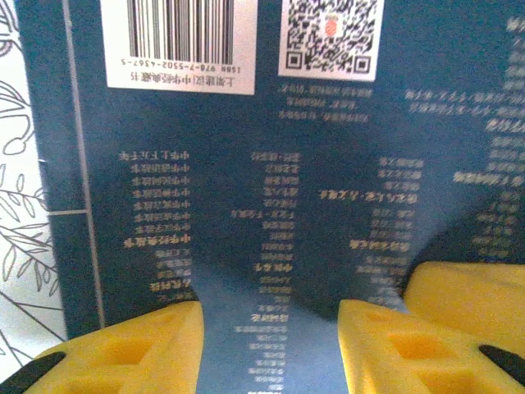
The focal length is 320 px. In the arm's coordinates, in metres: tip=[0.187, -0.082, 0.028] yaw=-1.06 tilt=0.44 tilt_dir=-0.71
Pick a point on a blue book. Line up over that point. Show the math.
Blue book: at (271, 164)
Where the gripper would land: (271, 314)
Error right in the picture ≈ 0.002 m
Error up in the picture ≈ 0.044 m
Picture right, in the arm's axes = (cos(yaw), sin(yaw)) = (cos(-1.06), sin(-1.06)) = (0.489, -0.872)
Picture up, in the arm's axes = (-sin(yaw), cos(yaw)) = (0.872, 0.489)
Move = error right × picture right + error up × picture up = 0.002 × (0.489, -0.872) + 0.044 × (0.872, 0.489) = (0.039, 0.020) m
Target = tip + move = (0.187, -0.082) + (0.039, 0.020) = (0.226, -0.062) m
Distance to move = √(0.039² + 0.020²) = 0.044 m
Lined up to begin with (within 0.02 m)? 0.044 ≥ 0.02, so no
